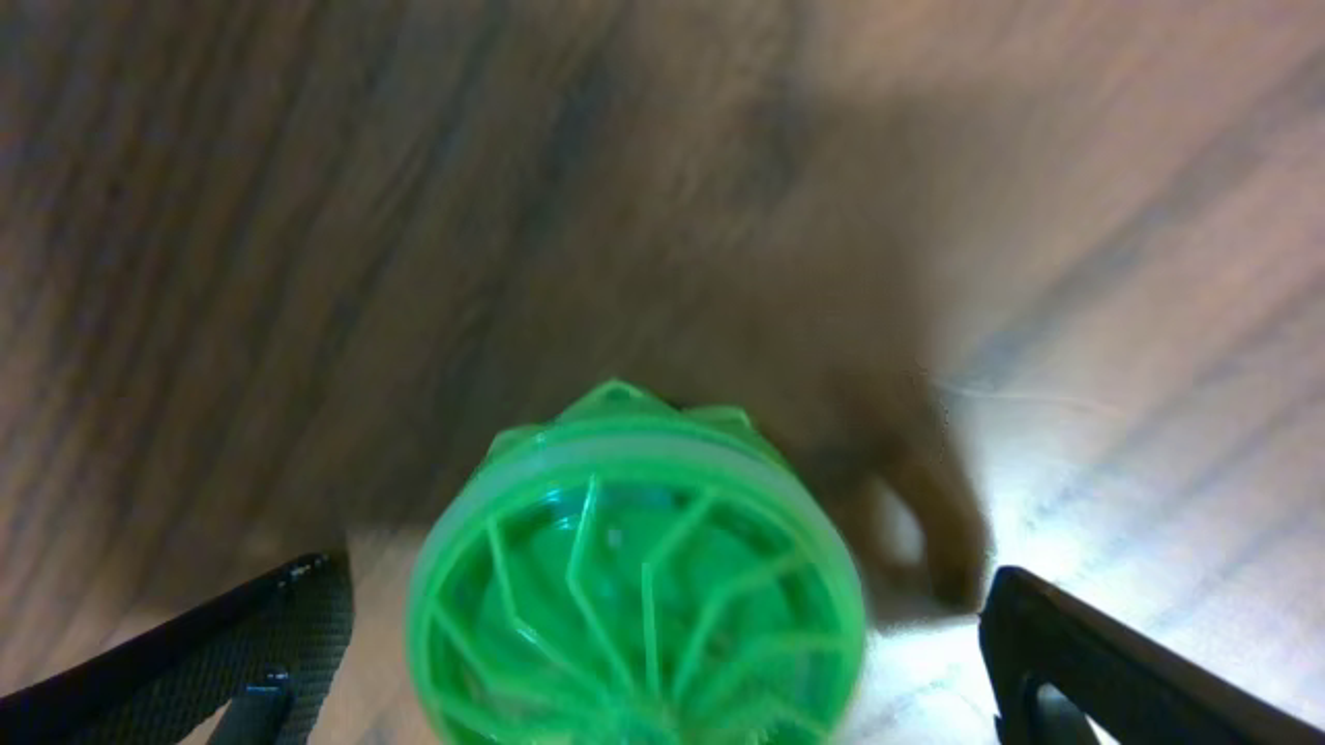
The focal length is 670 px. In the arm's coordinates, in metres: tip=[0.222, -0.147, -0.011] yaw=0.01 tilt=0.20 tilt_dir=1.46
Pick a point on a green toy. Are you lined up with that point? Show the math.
Green toy: at (636, 613)
Where the gripper would land: (654, 615)
Gap right in the picture ≈ -0.002 m
Gap up in the picture ≈ 0.014 m
Picture right, in the arm's axes = (cos(yaw), sin(yaw)) = (cos(0.01), sin(0.01)) = (1.000, 0.010)
Picture up, in the arm's axes = (-sin(yaw), cos(yaw)) = (-0.010, 1.000)
Move = gap right · picture right + gap up · picture up = -0.002 · (1.000, 0.010) + 0.014 · (-0.010, 1.000) = (-0.002, 0.014) m
New position = tip + move = (0.222, -0.147) + (-0.002, 0.014) = (0.220, -0.133) m
Length of the move = √((-0.002)² + 0.014²) = 0.014 m
Lined up (within 0.02 m)? 0.014 < 0.02, so yes
